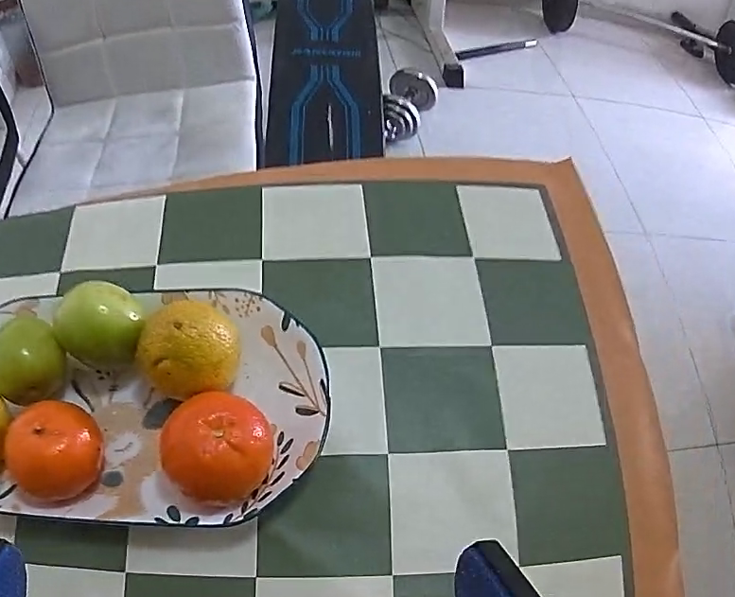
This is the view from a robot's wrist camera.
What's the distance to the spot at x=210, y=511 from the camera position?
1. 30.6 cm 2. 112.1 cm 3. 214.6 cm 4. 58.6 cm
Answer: 1.
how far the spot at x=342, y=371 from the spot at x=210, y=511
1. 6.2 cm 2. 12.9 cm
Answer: 2.
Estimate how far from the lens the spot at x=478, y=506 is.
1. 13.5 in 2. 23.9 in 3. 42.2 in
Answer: 1.
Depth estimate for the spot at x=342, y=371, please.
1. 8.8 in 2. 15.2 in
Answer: 2.
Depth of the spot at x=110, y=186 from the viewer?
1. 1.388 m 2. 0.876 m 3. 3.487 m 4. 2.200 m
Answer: 2.
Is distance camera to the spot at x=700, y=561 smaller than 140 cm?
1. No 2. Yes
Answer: 2.
